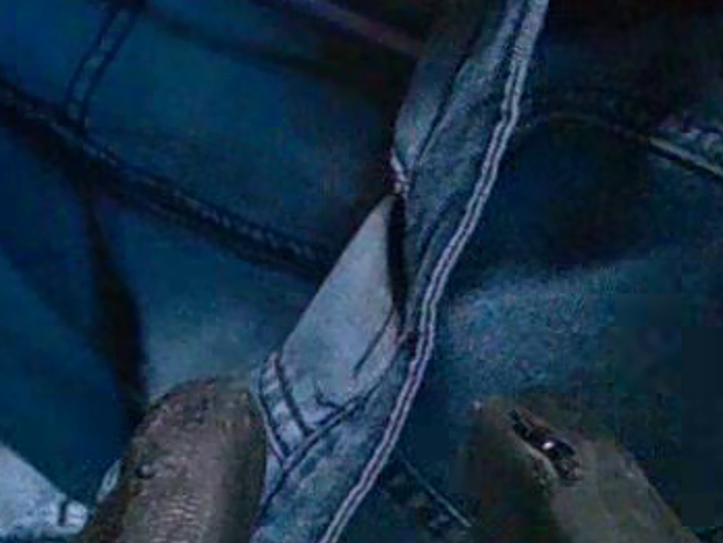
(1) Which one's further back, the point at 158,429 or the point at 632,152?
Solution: The point at 632,152
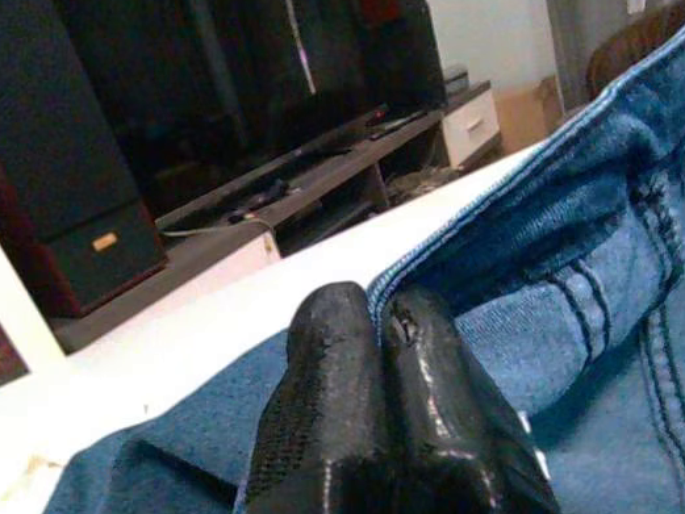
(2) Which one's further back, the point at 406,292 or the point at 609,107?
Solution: The point at 609,107
